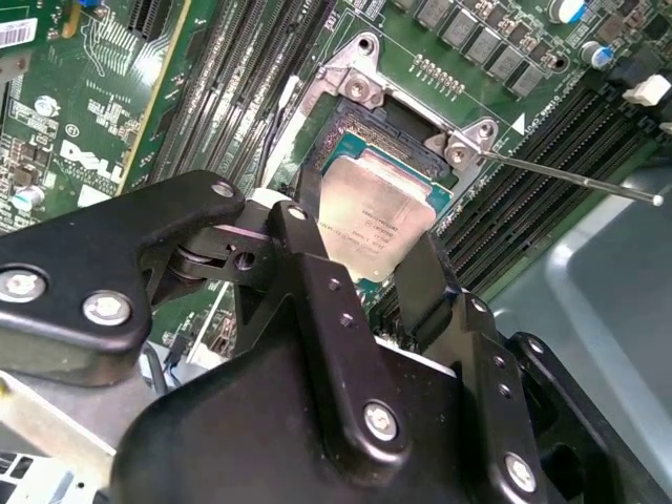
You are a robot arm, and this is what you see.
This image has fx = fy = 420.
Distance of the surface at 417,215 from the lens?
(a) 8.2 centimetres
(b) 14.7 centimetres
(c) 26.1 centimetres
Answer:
(b) 14.7 centimetres
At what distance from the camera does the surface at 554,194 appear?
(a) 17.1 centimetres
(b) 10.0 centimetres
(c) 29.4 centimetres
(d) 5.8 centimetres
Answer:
(a) 17.1 centimetres
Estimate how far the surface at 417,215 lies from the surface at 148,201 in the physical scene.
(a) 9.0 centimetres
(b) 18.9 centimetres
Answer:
(a) 9.0 centimetres
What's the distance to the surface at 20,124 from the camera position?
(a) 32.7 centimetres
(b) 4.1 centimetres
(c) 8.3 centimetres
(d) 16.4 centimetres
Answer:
(d) 16.4 centimetres
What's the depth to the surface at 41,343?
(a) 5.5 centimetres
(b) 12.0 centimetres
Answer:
(a) 5.5 centimetres
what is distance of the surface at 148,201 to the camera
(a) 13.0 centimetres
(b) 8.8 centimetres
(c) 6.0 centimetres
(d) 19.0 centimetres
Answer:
(b) 8.8 centimetres
